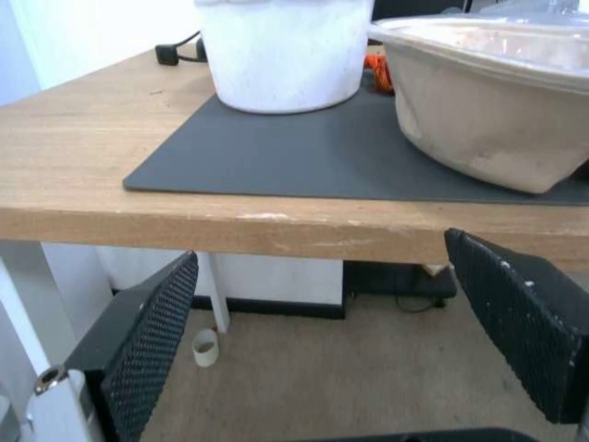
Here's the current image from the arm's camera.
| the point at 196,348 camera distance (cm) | 96.4 |
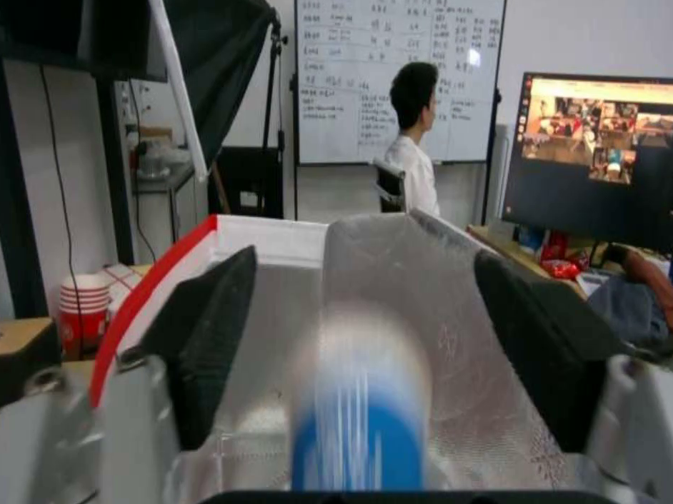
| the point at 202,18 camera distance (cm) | 106.6 |
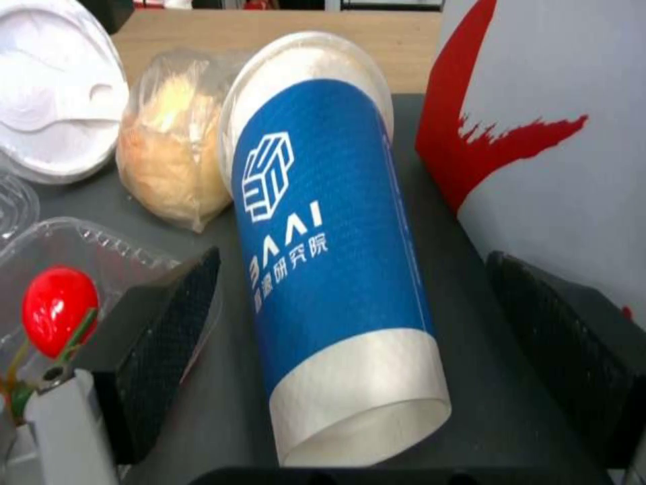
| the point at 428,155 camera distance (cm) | 23.1 |
